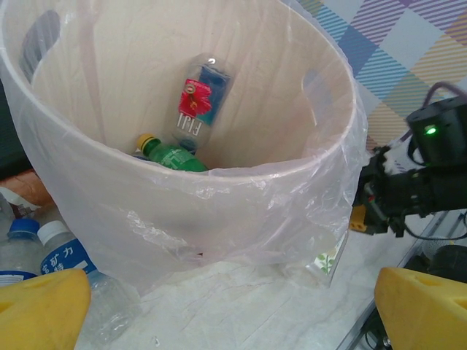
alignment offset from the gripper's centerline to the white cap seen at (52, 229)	21.6 cm to the left, then 13.9 cm down.
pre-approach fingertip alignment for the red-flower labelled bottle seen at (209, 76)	2.4 cm to the left, then 2.7 cm up.
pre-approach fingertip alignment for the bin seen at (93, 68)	14.6 cm to the left, then 4.2 cm up.
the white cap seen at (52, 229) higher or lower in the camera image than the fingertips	Higher.
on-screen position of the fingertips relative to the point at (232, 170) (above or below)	Below.
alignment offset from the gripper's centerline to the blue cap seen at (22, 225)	24.9 cm to the left, then 13.1 cm down.
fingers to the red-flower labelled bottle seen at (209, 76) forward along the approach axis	30.4 cm.
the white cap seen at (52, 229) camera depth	34.7 cm.
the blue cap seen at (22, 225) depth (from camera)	34.1 cm.
